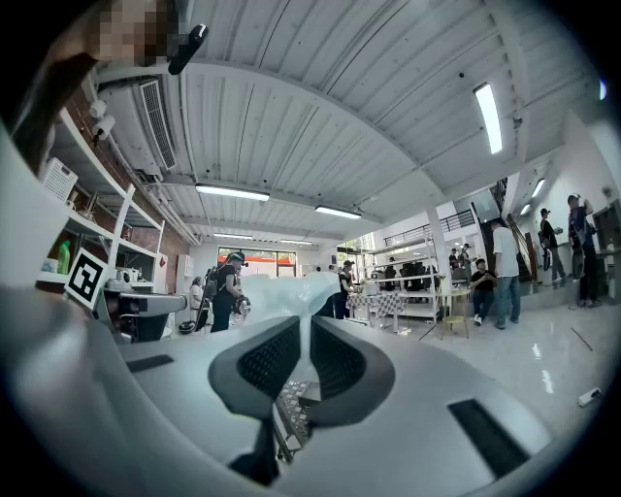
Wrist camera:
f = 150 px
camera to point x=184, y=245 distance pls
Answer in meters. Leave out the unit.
4.15
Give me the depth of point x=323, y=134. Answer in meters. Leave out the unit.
1.64
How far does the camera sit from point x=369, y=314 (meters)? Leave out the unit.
2.88
